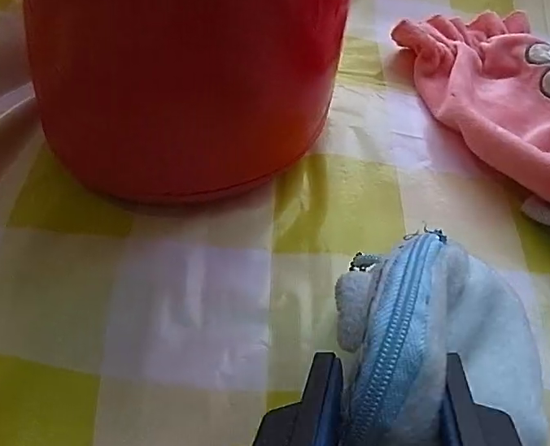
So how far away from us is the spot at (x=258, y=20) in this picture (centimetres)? 14.2 cm
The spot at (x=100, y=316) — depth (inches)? 6.6 in
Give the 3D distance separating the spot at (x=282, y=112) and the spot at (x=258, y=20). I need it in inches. 1.8 in
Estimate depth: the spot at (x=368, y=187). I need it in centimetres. 21.9 cm
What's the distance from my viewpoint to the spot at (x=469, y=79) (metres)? 0.251 m
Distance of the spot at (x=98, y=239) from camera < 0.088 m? no
